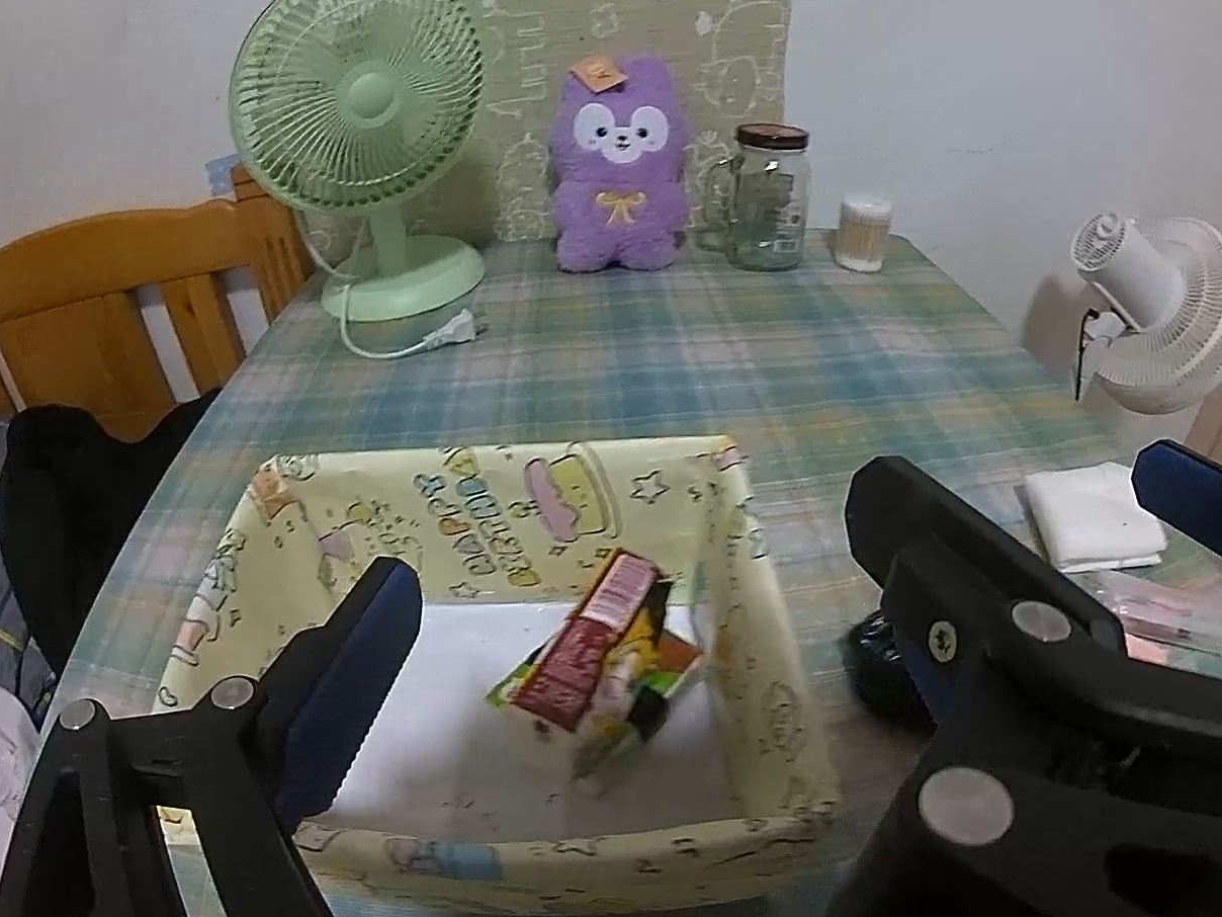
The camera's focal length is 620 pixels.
### Making a collage where they overlap and the real depth order is kept, which of the purple plush toy or the green fan goes in front?
the green fan

### Would shifting the green fan to the right, in the camera's view, reduce its clearance from the purple plush toy?
yes

### To set a block down between the purple plush toy and the green fan in the image, which side of the purple plush toy should it go on, right or left?
left

### Suppose one were moved onto the camera's line of sight to the other, both keeping their distances. Which of the green fan or the purple plush toy would do the blocking?
the green fan

